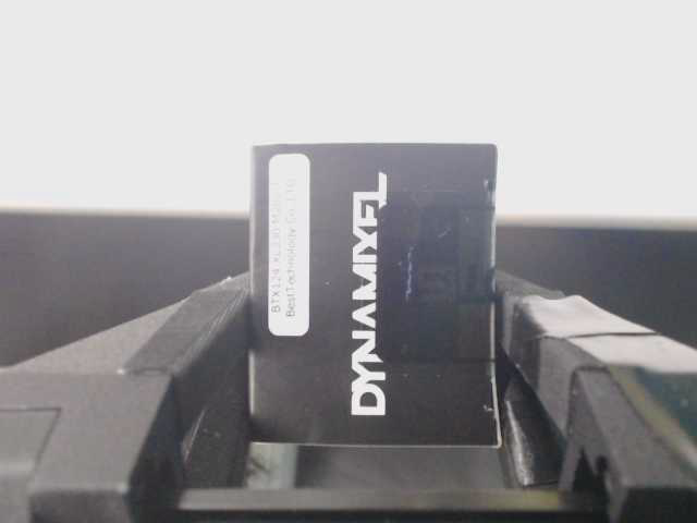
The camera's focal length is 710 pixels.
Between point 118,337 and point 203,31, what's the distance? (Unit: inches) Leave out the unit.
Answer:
7.1
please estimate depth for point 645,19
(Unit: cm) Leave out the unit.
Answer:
23.1
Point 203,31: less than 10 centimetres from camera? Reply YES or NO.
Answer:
NO
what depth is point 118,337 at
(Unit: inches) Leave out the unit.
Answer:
4.1
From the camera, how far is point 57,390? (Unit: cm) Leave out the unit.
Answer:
8.4
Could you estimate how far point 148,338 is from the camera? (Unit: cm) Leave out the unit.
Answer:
10.5
